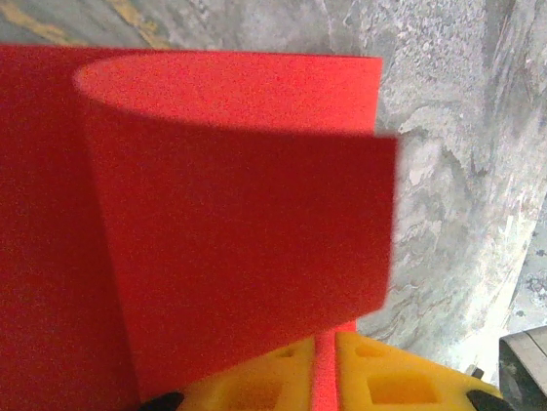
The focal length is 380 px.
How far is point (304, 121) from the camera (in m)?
0.070
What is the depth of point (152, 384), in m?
0.058
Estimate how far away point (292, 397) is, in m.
0.062
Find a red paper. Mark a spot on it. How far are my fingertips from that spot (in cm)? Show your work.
Where the fingertips would meet: pixel (322, 353), depth ≈ 9.3 cm
Red paper: pixel (239, 194), depth ≈ 6.0 cm
Forward = object depth − fingertip depth = 6.0 − 9.3 = -3.3 cm
Right of the fingertips ≈ -1.3 cm
Down from the fingertips ≈ -3.7 cm
Distance = √(forward² + right² + down²) = √((-3.3)² + (-1.3)² + (-3.7)²) = 5.1 cm
